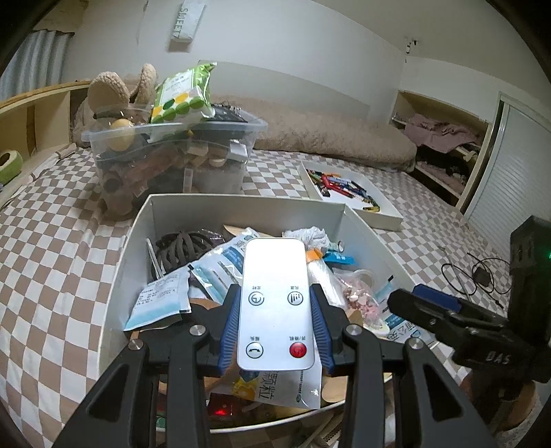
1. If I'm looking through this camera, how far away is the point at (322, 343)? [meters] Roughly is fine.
0.08 meters.
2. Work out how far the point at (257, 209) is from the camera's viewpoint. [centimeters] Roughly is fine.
30 centimeters.
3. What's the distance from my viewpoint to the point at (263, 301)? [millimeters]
111 millimeters.
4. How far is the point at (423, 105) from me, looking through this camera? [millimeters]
1103 millimeters.
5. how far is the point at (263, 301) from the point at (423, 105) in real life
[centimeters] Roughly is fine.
186 centimeters.
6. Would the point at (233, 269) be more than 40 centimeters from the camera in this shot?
No.
